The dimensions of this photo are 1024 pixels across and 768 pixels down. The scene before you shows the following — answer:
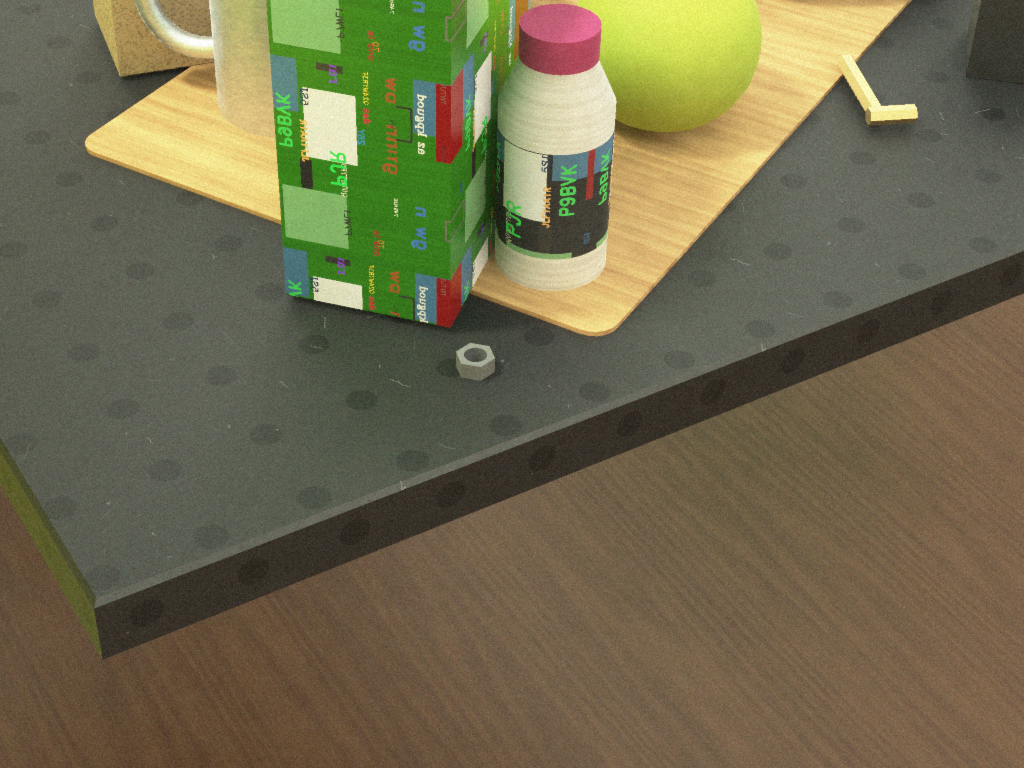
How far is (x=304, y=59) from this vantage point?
0.642 metres

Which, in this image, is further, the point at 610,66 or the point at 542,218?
the point at 610,66

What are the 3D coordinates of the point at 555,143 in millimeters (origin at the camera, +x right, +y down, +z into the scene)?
(16, -88, 676)

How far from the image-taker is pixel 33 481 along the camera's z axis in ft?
2.065

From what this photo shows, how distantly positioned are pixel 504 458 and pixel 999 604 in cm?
113.9

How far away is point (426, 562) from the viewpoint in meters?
1.710

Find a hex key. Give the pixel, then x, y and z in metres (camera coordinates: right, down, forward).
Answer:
[871,101], at (0.160, -0.126, 0.823)

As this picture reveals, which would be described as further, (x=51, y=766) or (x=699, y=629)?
(x=699, y=629)

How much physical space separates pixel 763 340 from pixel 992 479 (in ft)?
3.891

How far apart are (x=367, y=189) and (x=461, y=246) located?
0.043 m

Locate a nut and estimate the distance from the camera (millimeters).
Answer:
(475, 361), 685 millimeters

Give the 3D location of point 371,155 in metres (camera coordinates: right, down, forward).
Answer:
(-0.050, -0.082, 0.659)

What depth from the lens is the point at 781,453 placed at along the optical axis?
184.2 centimetres

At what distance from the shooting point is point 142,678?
159.2 centimetres

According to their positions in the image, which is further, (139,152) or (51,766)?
(51,766)

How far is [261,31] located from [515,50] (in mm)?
124

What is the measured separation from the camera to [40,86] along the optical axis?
2.738 feet

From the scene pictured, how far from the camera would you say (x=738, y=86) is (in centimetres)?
78.3

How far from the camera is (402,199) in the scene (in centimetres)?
66.7
